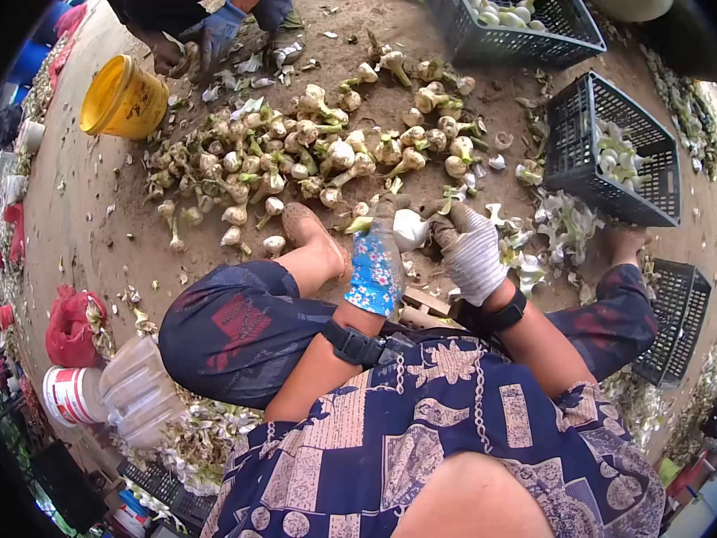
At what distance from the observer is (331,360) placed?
0.29 meters

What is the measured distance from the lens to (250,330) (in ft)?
0.92

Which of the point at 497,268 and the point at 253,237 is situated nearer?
the point at 497,268

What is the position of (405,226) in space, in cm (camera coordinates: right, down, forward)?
(5.4, -4.8, 30.8)

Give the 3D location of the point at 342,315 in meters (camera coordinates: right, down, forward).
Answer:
(-0.018, 0.050, 0.299)

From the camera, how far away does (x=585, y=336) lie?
0.35 metres

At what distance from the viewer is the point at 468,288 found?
11.15 inches

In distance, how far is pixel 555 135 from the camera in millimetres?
538

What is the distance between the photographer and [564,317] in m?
0.39

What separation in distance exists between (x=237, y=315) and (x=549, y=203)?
741 millimetres

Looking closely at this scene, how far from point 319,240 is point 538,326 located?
42.4cm

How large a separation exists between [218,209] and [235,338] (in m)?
0.51

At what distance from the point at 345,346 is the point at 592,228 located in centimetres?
67.2

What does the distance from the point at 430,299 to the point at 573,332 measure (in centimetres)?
34.5

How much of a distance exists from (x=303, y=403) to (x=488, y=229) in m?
0.28

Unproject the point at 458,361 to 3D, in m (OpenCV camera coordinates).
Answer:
(0.104, 0.097, 0.264)

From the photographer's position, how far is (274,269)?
38.5 centimetres

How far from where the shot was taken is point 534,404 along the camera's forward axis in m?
0.19

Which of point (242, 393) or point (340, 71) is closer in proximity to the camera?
point (242, 393)

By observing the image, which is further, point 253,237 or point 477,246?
point 253,237

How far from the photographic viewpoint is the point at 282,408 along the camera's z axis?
0.903ft
